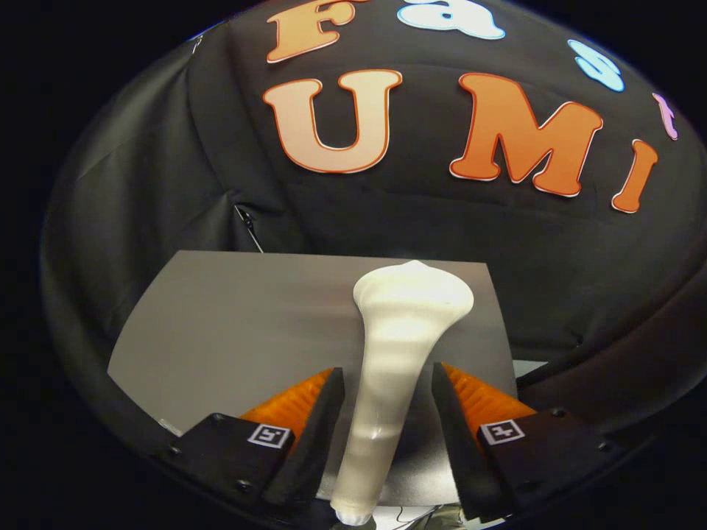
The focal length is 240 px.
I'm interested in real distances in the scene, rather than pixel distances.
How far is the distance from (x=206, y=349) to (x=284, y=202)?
63.7 centimetres

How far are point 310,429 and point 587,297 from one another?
1007 millimetres

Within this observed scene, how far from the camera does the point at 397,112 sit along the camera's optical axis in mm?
423

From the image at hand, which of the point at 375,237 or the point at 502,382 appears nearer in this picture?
the point at 502,382

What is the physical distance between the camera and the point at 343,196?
65.3 cm

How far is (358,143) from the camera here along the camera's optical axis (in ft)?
1.694

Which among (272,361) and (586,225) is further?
(586,225)

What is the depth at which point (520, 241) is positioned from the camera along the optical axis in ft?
1.787

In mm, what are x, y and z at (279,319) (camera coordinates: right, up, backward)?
(-71, -58, -209)

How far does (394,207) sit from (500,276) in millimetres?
421

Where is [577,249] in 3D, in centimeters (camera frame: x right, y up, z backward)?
(65.7, 5.6, -46.7)

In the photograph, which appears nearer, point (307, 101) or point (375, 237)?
point (307, 101)

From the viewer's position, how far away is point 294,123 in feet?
1.646

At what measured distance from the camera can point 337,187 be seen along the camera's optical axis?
638 millimetres

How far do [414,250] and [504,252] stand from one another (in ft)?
0.902

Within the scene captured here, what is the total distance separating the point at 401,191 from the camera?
0.584 metres

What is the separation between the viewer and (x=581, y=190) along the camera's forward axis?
0.351 m

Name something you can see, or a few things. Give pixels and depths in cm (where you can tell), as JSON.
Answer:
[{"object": "white garment steamer", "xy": [397, 347]}, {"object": "grey tabletop", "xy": [227, 331], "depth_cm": 20.5}]
